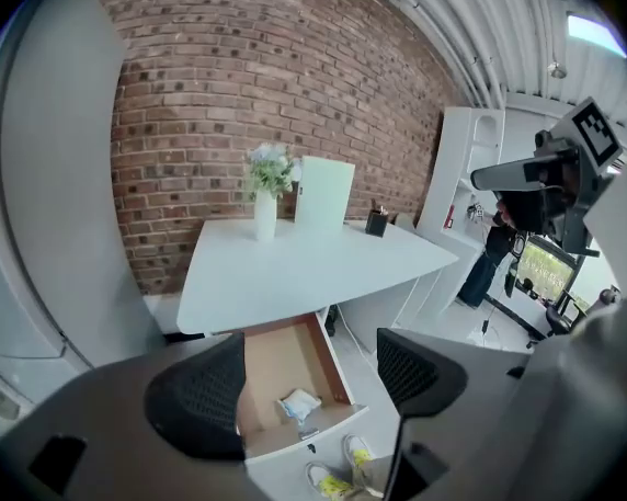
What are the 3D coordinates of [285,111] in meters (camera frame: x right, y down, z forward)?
(-0.123, -0.636, 0.624)

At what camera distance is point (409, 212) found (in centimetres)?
145.6

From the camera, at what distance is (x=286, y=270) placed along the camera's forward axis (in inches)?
17.06

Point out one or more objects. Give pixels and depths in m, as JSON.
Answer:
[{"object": "open wooden drawer", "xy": [284, 365], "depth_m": 0.432}, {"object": "white desk", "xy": [308, 271], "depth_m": 0.445}, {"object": "flower vase", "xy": [265, 201], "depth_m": 0.507}]

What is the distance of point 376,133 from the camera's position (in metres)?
0.90

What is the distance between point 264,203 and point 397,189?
1.15 meters

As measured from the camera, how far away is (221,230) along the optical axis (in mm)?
600

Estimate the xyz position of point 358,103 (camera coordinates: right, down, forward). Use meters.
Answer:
(0.263, -0.839, 0.755)

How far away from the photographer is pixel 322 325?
0.46m

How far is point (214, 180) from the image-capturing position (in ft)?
2.04

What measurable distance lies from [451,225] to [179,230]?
2.61m

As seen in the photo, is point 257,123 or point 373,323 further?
point 373,323

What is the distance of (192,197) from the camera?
604 millimetres

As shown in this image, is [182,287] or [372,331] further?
[372,331]

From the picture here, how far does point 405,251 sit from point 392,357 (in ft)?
2.52

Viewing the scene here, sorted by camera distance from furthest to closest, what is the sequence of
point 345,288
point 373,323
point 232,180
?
1. point 373,323
2. point 232,180
3. point 345,288

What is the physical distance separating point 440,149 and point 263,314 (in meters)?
1.86

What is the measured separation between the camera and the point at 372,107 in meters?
0.80
